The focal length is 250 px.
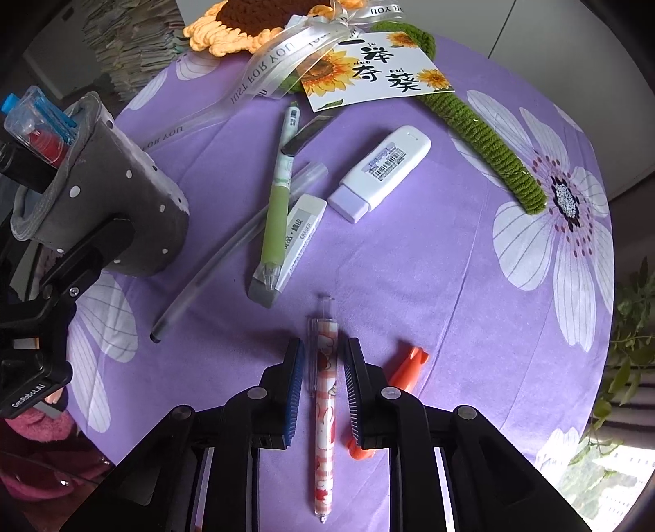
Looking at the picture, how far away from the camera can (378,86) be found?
136 millimetres

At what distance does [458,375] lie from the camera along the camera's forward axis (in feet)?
0.405

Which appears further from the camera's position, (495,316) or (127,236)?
(495,316)

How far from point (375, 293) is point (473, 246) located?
7.2cm

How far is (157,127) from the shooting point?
16.2cm

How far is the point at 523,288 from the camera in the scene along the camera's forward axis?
0.133 meters

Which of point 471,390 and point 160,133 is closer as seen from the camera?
point 471,390

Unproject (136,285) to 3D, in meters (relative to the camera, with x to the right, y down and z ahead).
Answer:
(-0.126, 0.003, 0.134)

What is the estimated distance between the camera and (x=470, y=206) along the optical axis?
5.65 inches

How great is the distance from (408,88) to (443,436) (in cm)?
20.1

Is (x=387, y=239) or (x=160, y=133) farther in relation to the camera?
(x=160, y=133)

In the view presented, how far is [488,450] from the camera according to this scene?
0.049 m

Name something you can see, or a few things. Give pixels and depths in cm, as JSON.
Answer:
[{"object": "grey pen cup", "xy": [124, 209], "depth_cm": 8.1}, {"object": "orange clip", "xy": [407, 364], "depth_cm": 11.7}, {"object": "purple flowered cloth", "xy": [471, 254], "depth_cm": 13.7}, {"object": "eraser", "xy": [303, 229], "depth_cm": 13.0}, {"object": "correction tape", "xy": [381, 168], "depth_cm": 12.9}, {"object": "patterned pen", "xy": [326, 409], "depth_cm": 11.7}]

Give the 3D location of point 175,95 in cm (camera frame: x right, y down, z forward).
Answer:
(-15.4, -18.9, 17.2)

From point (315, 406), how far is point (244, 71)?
23.1cm

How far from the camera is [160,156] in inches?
6.07

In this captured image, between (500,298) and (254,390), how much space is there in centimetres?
14.7

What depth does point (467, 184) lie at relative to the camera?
0.147 meters
